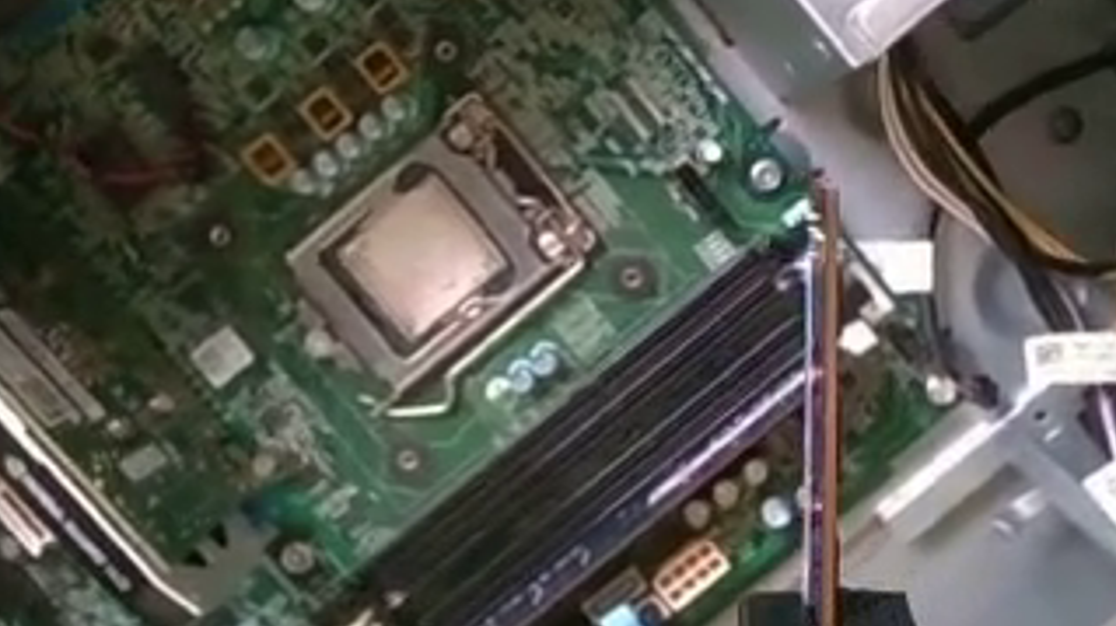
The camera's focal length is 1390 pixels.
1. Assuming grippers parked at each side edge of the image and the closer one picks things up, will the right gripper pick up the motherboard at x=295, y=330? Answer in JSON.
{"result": "no"}
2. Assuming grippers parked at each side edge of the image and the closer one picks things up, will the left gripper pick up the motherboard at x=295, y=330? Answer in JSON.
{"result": "yes"}
